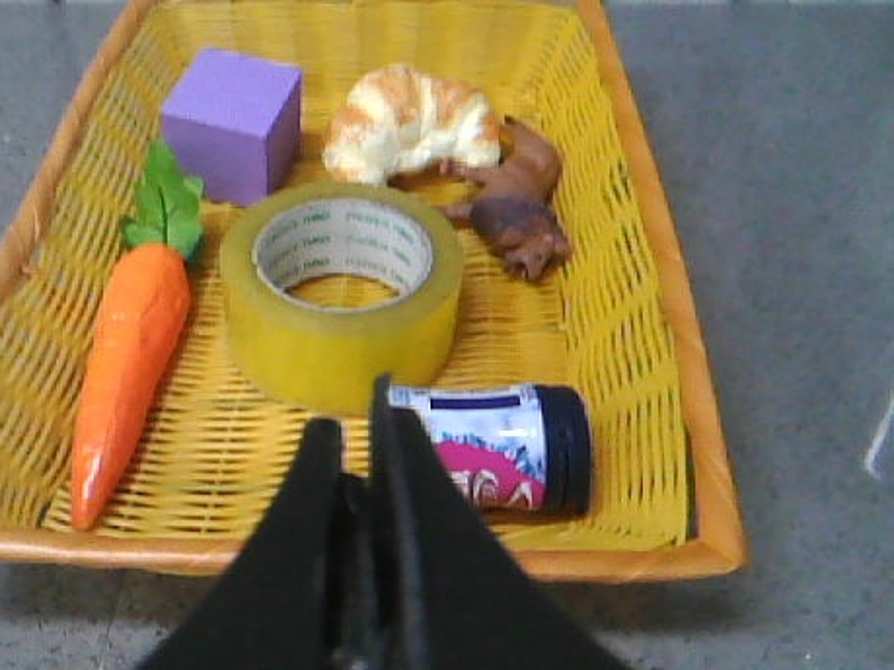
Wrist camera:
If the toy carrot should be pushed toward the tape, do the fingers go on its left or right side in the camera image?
left
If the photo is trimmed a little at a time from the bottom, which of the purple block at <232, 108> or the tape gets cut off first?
the tape
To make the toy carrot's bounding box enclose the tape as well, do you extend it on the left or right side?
right
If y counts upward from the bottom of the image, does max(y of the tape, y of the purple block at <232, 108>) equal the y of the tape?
no
